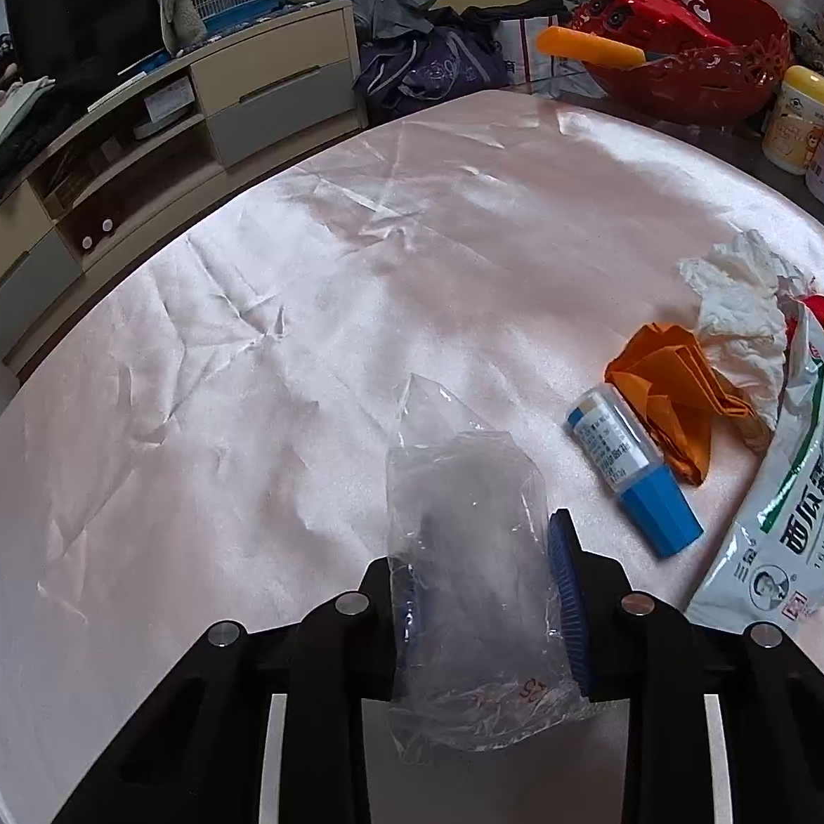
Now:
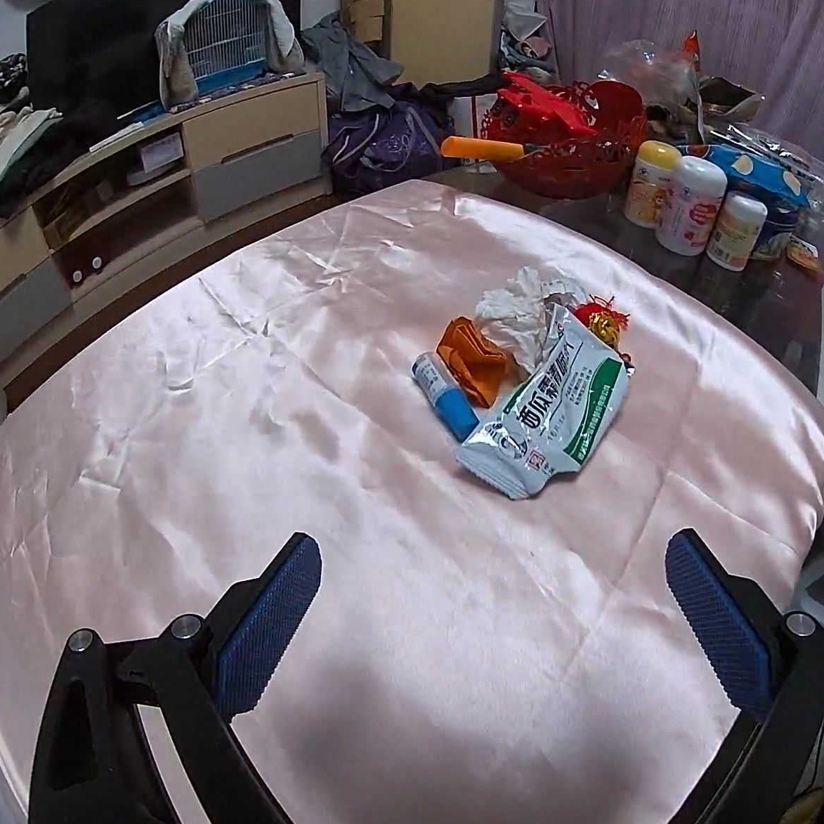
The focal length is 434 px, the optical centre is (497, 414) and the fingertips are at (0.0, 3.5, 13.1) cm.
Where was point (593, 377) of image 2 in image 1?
out of view
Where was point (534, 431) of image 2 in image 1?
[800, 559]
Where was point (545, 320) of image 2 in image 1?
[788, 333]
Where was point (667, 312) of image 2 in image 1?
out of view
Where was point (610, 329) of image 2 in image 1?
out of view
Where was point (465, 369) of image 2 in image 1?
[677, 426]
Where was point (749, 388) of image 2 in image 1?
out of view
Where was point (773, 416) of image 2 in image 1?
out of view
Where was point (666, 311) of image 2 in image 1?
out of view
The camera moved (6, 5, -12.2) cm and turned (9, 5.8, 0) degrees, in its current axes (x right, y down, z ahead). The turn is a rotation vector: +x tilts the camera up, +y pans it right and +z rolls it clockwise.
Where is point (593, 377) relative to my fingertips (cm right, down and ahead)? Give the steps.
Same point in image 1: out of view, so can't triangulate
Depth ≈ 25.3 cm
Right of the camera = (x - centre x) · depth / focal length = (593 - 497) · 25.3 / 434 = 5.6 cm
Down from the camera = (y - centre y) · depth / focal length = (377 - 414) · 25.3 / 434 = -2.2 cm
From the fingertips = (right, down, depth) - fingertips = (5.6, -2.2, 25.3) - (0.0, 3.5, 13.1) = (5.6, -5.7, 12.2) cm
Between the fingers? no
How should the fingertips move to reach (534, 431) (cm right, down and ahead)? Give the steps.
Same point in image 1: (800, 559)
Lens distortion: too large to triangulate
Depth ≈ 22.2 cm
Right of the camera = (x - centre x) · depth / focal length = (534 - 497) · 22.2 / 434 = 1.9 cm
Down from the camera = (y - centre y) · depth / focal length = (431 - 414) · 22.2 / 434 = 0.9 cm
From the fingertips = (right, down, depth) - fingertips = (1.9, 0.9, 22.2) - (0.0, 3.5, 13.1) = (1.9, -2.6, 9.1) cm
Between the fingers? no
